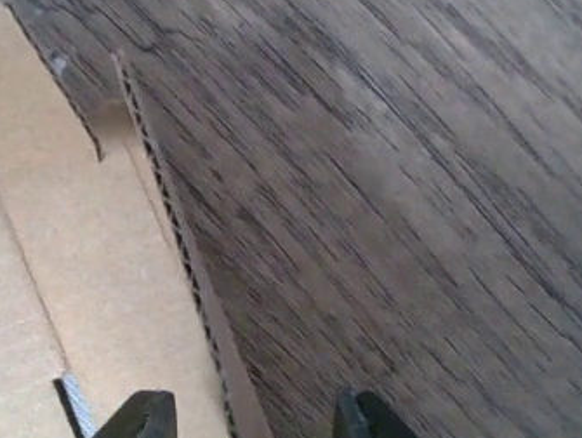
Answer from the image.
Q: Give the 3D distance separating the spot at pixel <563, 205> and the spot at pixel <320, 120>. [cm] Roughly is fine.
A: ~4 centimetres
Q: Give the 3D distance separating the spot at pixel <511, 211> and the spot at pixel <339, 30>. [cm] Roughly is fine.
A: ~4 centimetres
Q: Give the 3D distance separating the spot at pixel <141, 212> and the spot at pixel <350, 49>. [cm] Roughly is fine.
A: ~5 centimetres
Q: What depth does the camera see the spot at pixel <339, 30> at? [cm] Roughly is fine.
A: ~12 centimetres
Q: How much distance separates the camera from the spot at pixel <141, 212>? [cm] Roughly is fine.
A: ~12 centimetres
